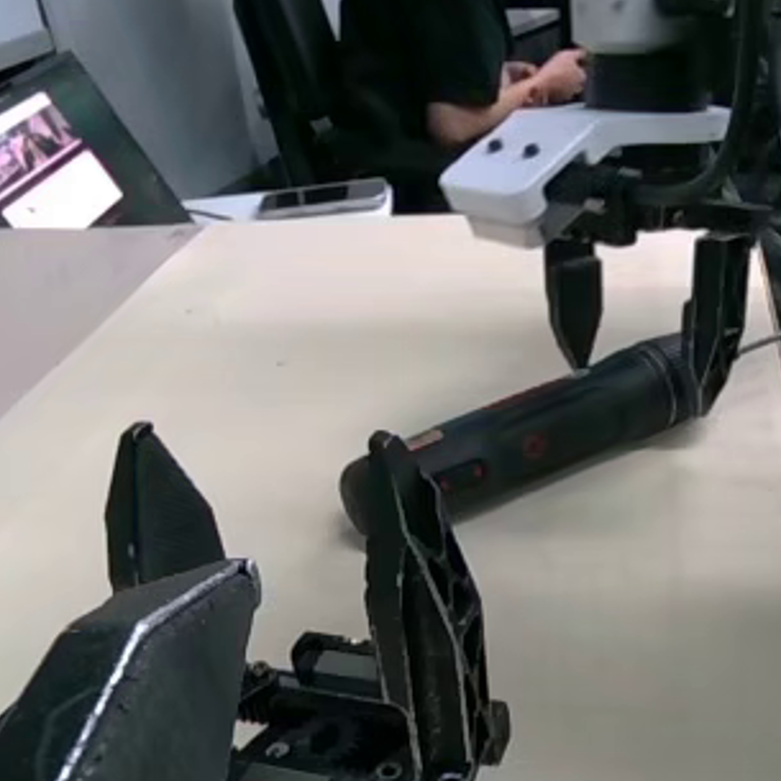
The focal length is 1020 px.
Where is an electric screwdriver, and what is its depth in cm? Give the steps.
Pixel: (508, 444)
Edges: (541, 384), (574, 465)
Size in pixels = √((574 - 541)² + (465 - 384)²) = 87 px
Physical size ≈ 3.4 cm
Depth = focal length × physical size / size in pixels = 1020 × 3.4 / 87 = 39.9 cm
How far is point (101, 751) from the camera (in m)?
0.066
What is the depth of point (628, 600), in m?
0.351
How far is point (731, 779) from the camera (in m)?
0.283
